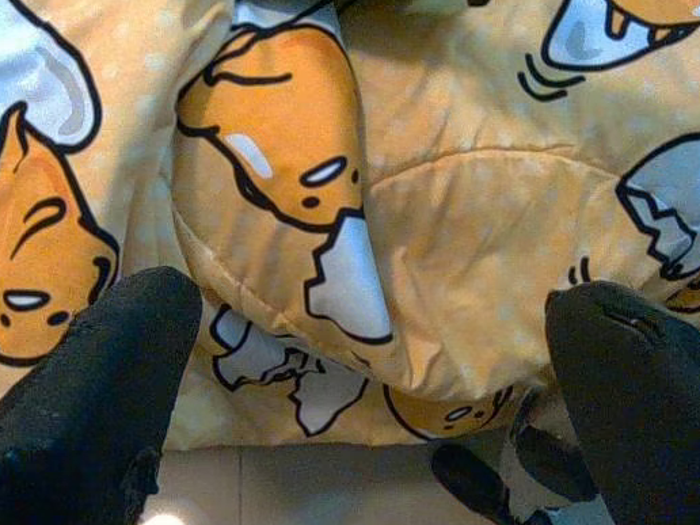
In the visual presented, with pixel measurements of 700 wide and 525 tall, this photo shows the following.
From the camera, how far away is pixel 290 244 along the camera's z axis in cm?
34.4

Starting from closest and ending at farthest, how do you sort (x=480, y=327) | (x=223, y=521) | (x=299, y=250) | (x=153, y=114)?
(x=153, y=114) < (x=299, y=250) < (x=480, y=327) < (x=223, y=521)

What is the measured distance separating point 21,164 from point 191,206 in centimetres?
10.0

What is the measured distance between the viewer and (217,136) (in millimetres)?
332

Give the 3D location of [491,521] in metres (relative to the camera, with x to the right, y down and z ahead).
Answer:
(0.196, 0.360, 0.783)

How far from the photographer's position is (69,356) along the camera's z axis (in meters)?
0.066

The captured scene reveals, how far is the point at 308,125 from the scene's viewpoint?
32.6 centimetres

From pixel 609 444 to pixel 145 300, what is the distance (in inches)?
2.79

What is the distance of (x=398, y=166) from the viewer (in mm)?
362

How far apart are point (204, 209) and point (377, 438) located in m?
0.353

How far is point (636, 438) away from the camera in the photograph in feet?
0.252

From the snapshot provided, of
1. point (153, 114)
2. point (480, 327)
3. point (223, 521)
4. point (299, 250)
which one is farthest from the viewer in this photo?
point (223, 521)

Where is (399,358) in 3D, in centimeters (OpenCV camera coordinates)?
(3.3, 6.6, 38.4)

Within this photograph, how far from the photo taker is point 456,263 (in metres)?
0.397

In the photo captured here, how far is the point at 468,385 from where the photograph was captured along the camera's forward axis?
0.433 meters

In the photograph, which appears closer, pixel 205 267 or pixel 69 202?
pixel 69 202

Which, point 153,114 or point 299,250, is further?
point 299,250

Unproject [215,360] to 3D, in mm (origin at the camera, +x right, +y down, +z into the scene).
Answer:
(-109, 79, 442)

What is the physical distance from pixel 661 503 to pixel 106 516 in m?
0.068

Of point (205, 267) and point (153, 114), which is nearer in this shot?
point (153, 114)

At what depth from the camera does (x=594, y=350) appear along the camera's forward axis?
0.088 meters

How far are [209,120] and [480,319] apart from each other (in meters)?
0.238

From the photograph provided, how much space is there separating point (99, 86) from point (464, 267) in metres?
0.261
